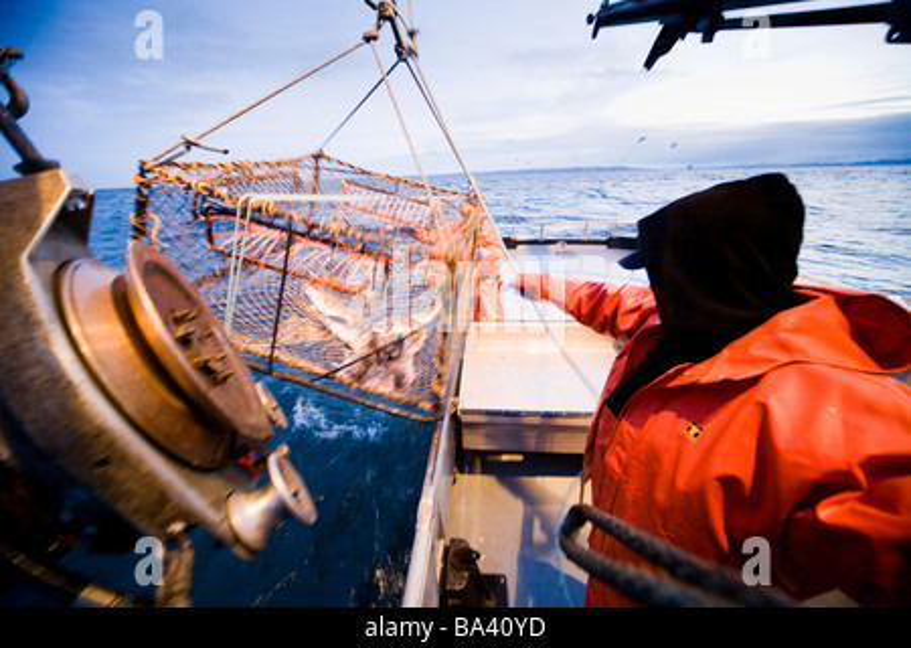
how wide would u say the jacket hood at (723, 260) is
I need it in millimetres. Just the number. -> 273
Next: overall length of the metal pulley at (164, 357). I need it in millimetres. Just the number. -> 374
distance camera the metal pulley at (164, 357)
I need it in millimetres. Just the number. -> 540
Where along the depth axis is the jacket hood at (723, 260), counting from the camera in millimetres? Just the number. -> 611
